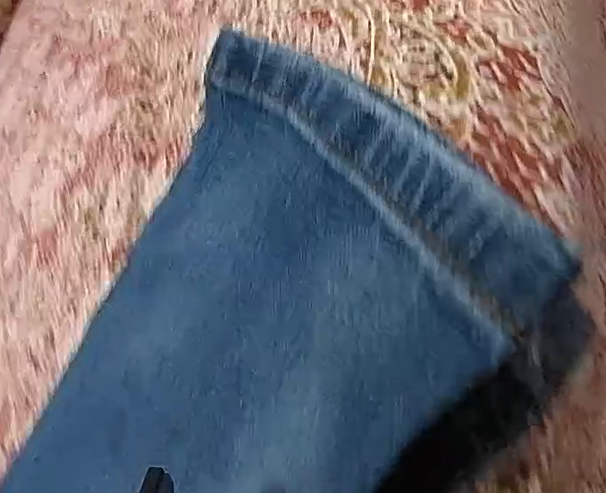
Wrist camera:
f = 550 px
Compute the depth of the pants at (x=273, y=322) in camera coordinates. A rough figure will do.
approx. 6in
What's the camera depth reading for the surface at (x=439, y=16)? A rough figure will do.
approx. 6in
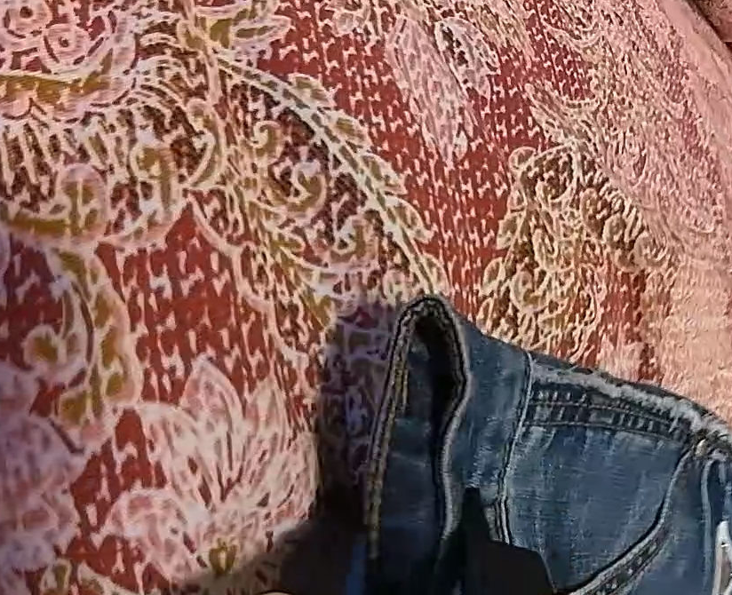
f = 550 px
Compute the depth of the surface at (x=513, y=66) in camera coordinates. A rough figure will do.
approx. 7in
What's the camera depth reading for the pink-red patterned bedspread at (x=143, y=134)? A rough figure will do.
approx. 4in
